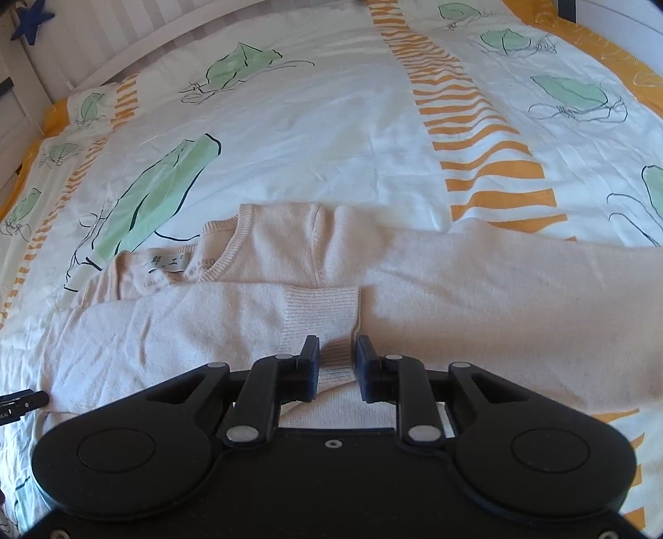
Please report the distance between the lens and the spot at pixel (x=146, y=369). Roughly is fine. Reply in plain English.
Approximately 188 millimeters.

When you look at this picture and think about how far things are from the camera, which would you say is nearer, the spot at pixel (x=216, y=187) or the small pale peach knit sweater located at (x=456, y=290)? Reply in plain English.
It looks like the small pale peach knit sweater located at (x=456, y=290) is nearer.

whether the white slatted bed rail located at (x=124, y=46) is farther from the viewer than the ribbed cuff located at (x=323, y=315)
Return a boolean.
true

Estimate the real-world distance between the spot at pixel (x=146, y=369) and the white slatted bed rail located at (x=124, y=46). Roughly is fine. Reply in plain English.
Around 1180 millimeters.

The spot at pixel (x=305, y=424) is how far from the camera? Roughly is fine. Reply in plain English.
146 millimeters, roughly.

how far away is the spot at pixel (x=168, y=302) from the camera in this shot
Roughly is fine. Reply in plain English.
217 millimeters.

